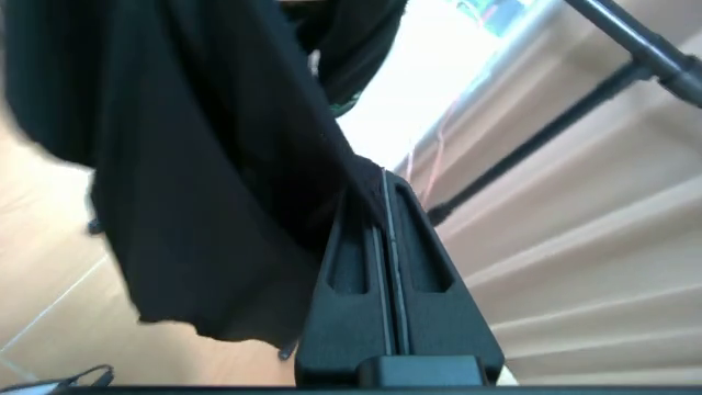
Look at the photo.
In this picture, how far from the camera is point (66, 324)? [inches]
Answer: around 39.5 inches
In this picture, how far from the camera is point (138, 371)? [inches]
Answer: around 39.9 inches
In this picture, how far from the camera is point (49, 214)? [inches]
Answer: around 43.6 inches
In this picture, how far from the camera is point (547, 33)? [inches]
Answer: around 22.4 inches
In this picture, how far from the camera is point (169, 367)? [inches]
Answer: around 41.2 inches
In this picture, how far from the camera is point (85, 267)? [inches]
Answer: around 42.5 inches
